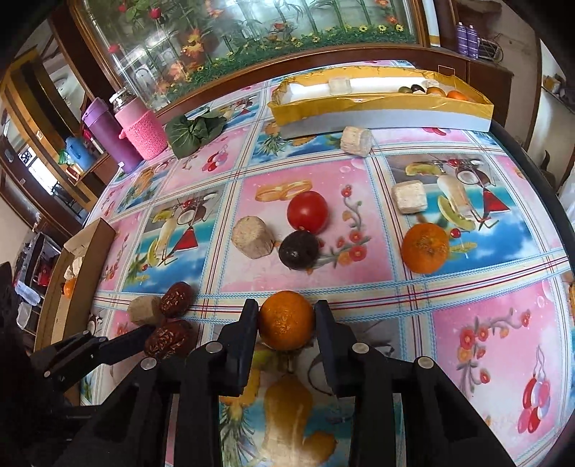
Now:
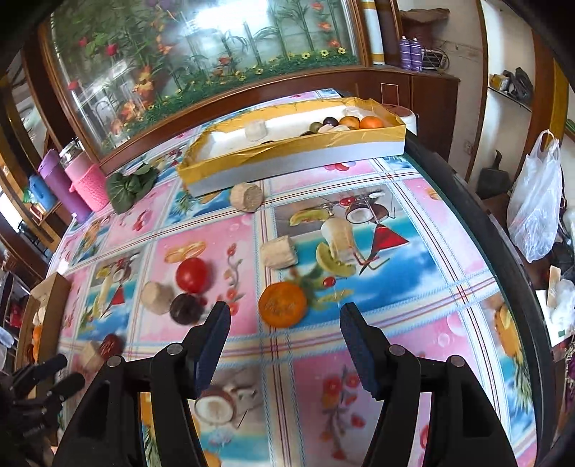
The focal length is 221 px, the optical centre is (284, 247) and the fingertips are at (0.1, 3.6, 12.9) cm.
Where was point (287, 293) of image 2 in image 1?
[439, 234]
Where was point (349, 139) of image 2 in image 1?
[448, 106]
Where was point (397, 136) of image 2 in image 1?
[486, 113]
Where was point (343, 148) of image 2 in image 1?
[442, 114]
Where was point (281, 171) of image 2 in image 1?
[382, 125]
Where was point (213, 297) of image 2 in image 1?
[332, 239]
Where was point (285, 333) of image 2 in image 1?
[422, 281]
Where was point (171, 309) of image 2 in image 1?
[284, 249]
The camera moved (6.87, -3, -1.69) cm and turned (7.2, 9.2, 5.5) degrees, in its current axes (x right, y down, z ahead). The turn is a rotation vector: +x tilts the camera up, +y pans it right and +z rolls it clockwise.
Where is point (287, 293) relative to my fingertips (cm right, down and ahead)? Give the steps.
Match in image 1: (439, 234)
Lens distortion: too large to triangulate
Depth ≈ 13.5 cm
Right of the camera = (x - centre x) × depth / focal length = (287 - 284) × 13.5 / 221 = 0.2 cm
Down from the camera = (y - centre y) × depth / focal length = (293 - 247) × 13.5 / 221 = 2.8 cm
From the fingertips = (right, down, depth) - fingertips = (0.2, 2.8, 13.5) - (0.1, 3.6, 12.9) = (0.1, -0.8, 0.6) cm
Would closing now pinch that exact spot? maybe
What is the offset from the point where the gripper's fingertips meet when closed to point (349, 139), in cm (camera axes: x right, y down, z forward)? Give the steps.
Match in image 1: (448, 106)
Lens distortion: too large to triangulate
Depth ≈ 22.0 cm
Right of the camera ≈ 7.3 cm
Down from the camera ≈ -12.3 cm
From the fingertips = (right, down, depth) - fingertips = (7.3, -12.3, 22.0) - (0.1, 3.6, 12.9) = (7.2, -15.9, 9.1) cm
Would closing now pinch that exact spot? no
